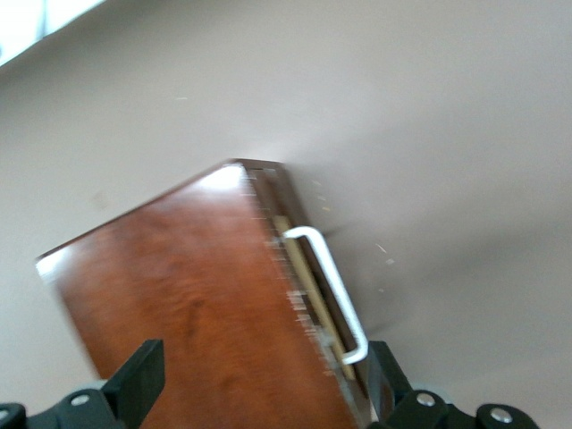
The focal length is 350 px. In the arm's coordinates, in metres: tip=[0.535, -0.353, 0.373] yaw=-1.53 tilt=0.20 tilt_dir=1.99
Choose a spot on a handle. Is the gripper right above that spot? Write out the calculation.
Handle: pixel (316, 240)
Where the gripper would land: (317, 242)
Gap right in the image: about 0.000 m
Gap up in the image: about 0.002 m
Image right, in the arm's axes = (cos(yaw), sin(yaw)) = (cos(-1.53), sin(-1.53)) = (0.041, -0.999)
Image up, in the arm's axes = (-sin(yaw), cos(yaw)) = (0.999, 0.041)
Move = gap right * image right + gap up * image up = 0.000 * (0.041, -0.999) + 0.002 * (0.999, 0.041) = (0.002, 0.000) m
New position = tip + move = (0.535, -0.353) + (0.002, 0.000) = (0.537, -0.353) m
Length of the move = sqrt(0.002^2 + 0.000^2) = 0.002 m
Lined up (within 0.02 m)? 0.002 < 0.02, so yes
